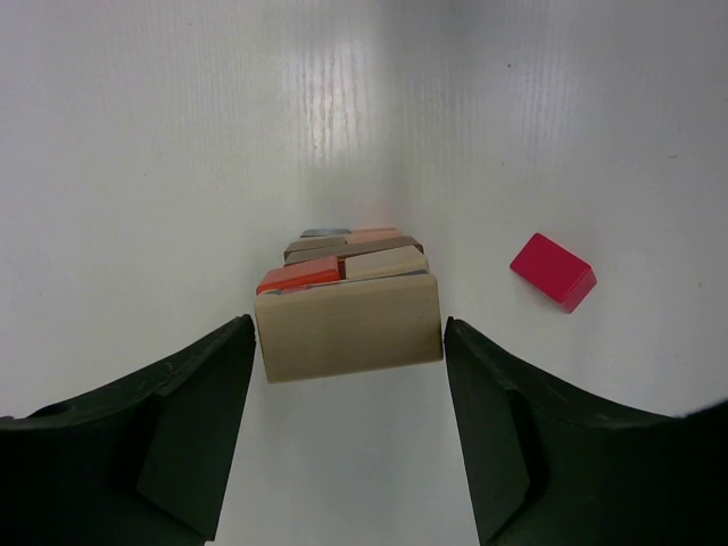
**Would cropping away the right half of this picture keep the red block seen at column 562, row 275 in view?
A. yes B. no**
B

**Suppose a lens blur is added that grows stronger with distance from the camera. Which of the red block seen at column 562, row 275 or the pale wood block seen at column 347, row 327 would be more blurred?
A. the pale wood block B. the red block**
B

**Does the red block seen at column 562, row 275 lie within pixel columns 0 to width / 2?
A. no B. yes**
A

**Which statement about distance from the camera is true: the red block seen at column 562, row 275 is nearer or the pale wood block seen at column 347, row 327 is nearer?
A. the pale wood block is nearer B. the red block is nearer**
A

